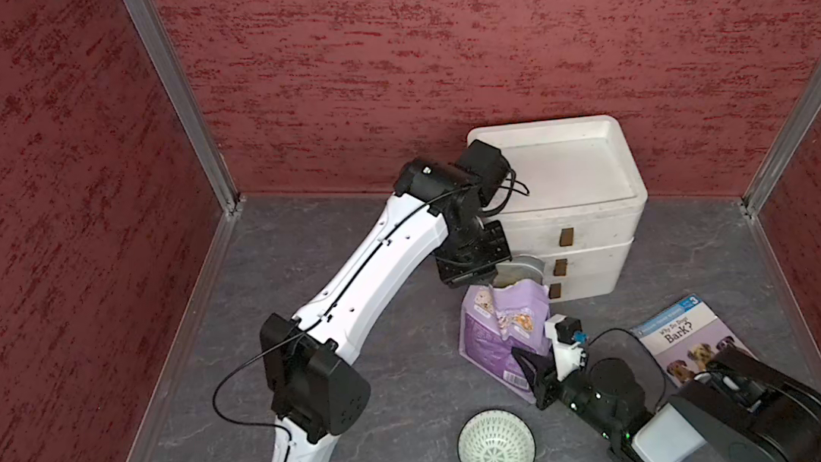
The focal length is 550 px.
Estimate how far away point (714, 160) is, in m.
1.190
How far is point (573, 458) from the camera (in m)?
0.873
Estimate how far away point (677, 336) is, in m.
1.005
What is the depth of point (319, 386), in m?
0.509
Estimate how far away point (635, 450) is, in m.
0.712
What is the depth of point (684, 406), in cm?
54.9
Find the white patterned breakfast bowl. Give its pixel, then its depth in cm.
(496, 447), 87.0 cm
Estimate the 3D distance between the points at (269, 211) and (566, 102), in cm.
67.6
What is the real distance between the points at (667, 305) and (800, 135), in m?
0.443
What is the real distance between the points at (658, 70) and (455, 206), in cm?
63.0
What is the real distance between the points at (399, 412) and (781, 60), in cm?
92.8
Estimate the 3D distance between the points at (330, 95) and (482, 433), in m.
0.685
